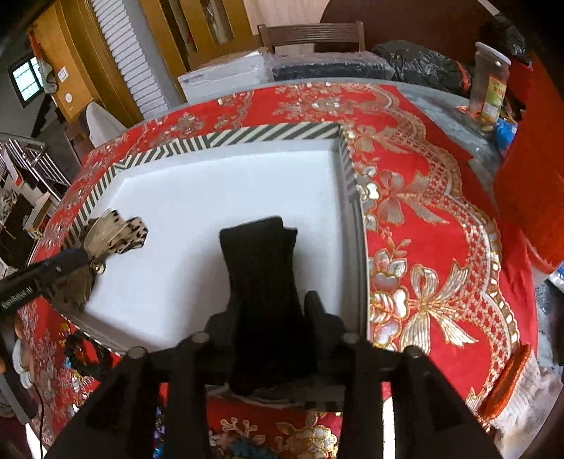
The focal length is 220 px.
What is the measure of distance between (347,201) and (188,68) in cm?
105.8

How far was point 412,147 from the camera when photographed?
7.93 inches

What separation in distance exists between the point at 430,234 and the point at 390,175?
0.07 meters

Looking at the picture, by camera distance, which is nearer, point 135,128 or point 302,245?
point 302,245

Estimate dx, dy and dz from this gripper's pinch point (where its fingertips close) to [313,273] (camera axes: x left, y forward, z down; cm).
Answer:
(-2.7, 1.6, -1.5)

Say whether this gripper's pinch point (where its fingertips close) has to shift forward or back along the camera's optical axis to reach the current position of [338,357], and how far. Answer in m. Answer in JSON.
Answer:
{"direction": "back", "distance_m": 0.058}

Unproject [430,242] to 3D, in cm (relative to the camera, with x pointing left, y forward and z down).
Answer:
(-12.6, 13.8, 0.1)

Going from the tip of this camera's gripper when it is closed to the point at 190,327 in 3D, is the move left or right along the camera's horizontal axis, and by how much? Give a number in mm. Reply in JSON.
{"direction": "left", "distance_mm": 60}

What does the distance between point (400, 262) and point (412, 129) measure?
8.47 inches

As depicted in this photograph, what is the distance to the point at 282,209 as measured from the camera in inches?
7.08

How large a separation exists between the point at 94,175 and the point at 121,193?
0.23 metres

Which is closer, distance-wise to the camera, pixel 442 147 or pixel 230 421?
pixel 230 421

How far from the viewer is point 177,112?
395 millimetres

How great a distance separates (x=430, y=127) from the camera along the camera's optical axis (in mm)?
216

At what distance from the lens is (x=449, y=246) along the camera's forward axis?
13.2cm

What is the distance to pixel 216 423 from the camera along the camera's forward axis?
0.325ft

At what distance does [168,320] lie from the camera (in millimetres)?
144

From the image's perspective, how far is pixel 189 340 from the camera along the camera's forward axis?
7.6 cm

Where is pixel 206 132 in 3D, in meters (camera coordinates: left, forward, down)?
(0.107, 0.305, -0.175)

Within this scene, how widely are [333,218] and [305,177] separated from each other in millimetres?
55

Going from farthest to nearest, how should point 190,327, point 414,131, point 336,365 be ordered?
1. point 414,131
2. point 190,327
3. point 336,365

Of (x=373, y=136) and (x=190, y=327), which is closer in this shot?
(x=190, y=327)

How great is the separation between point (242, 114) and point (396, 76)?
491mm

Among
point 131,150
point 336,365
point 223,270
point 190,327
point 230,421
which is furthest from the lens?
point 131,150

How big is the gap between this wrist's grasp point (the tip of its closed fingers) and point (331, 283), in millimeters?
40

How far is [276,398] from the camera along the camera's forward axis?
0.299 ft

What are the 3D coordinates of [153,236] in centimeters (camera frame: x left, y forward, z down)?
(11.9, 19.3, -0.5)
